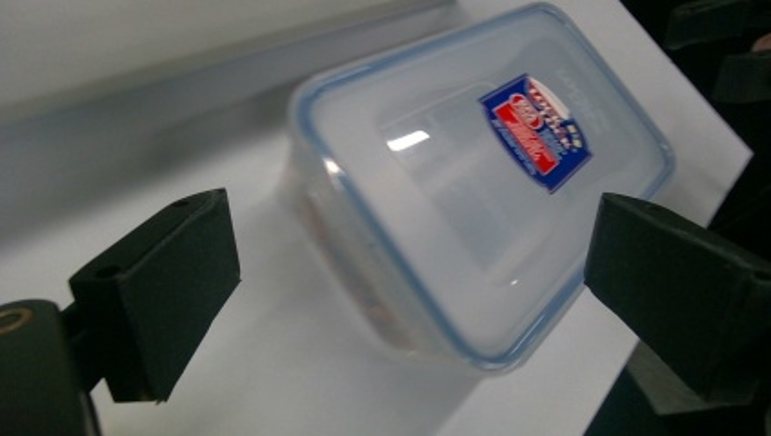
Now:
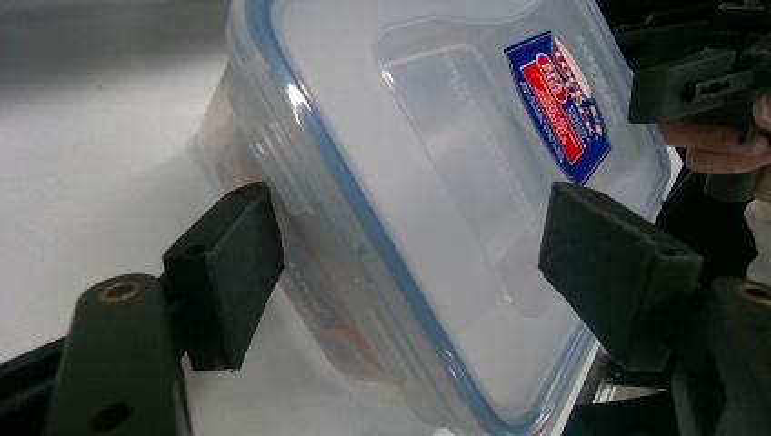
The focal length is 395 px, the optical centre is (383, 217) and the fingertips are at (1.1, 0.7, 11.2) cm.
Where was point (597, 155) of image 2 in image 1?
[575, 163]
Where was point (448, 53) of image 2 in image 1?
[430, 111]
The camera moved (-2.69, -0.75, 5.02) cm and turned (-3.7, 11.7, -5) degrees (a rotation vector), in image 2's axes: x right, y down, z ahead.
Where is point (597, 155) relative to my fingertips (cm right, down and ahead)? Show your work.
Match in image 1: (575, 163)
Lens distortion: small
Corrected for the turn = (575, 163) rotated by (3.7, -11.7, 5) degrees = (489, 154)
Shift in x = 489 - 597 = -108 px
Pixels from centre = 489 - 383 = 106 px
Depth = (focal length * move right - pixels from centre * move ahead) / shift = (395 * (-2.69) - 106 * 5.02) / (-108) = (-1062.55 - 532.12) / (-108) = -1594.67 / (-108) = 14.8 cm
Right of the camera = (x - centre x) * depth / focal length = (597 - 383) * 14.8 / 395 = 8.0 cm
Down from the camera = (y - centre y) * depth / focal length = (155 - 217) * 14.8 / 395 = -2.3 cm
From the fingertips = (right, down, depth) - fingertips = (8.0, -2.3, 14.8) - (1.1, 0.7, 11.2) = (6.9, -3.0, 3.6) cm
Would closing now pinch that exact spot? no
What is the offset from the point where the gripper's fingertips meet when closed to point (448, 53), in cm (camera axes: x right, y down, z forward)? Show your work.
Match in image 1: (430, 111)
Lens distortion: small
Corrected for the turn = (430, 111) rotated by (3.7, -11.7, 5) degrees = (360, 85)
Shift in x = 360 - 448 = -88 px
Pixels from centre = 360 - 383 = -23 px
Depth = (focal length * move right - pixels from centre * move ahead) / shift = (395 * (-2.69) - (-23) * 5.02) / (-88) = (-1062.55 - (-115.46)) / (-88) = -947.09 / (-88) = 10.8 cm
Right of the camera = (x - centre x) * depth / focal length = (448 - 383) * 10.8 / 395 = 1.8 cm
Down from the camera = (y - centre y) * depth / focal length = (53 - 217) * 10.8 / 395 = -4.5 cm
From the fingertips = (right, down, depth) - fingertips = (1.8, -4.5, 10.8) - (1.1, 0.7, 11.2) = (0.7, -5.2, -0.4) cm
Would closing now pinch that exact spot? no
